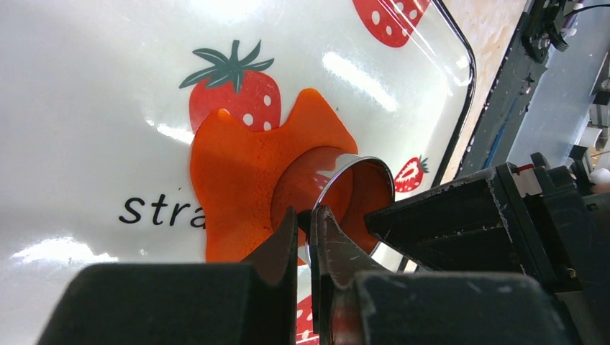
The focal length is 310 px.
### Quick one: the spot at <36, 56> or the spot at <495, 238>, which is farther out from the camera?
the spot at <495, 238>

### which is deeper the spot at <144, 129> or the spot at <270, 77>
the spot at <270, 77>

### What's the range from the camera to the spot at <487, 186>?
5.2 inches

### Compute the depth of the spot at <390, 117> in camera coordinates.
8.5 inches

